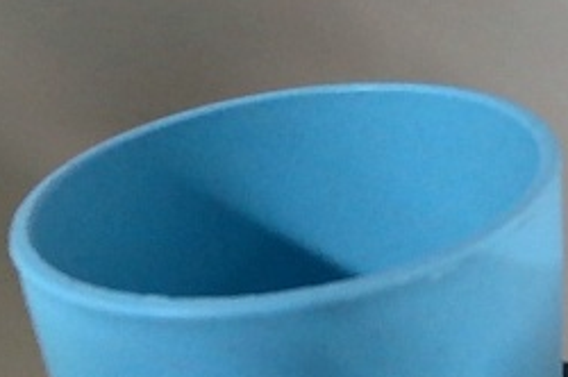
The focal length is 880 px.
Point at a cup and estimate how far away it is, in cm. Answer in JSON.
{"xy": [291, 294], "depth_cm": 9.7}
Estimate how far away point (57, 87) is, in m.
0.378
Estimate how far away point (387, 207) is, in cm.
16.3
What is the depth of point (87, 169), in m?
0.143
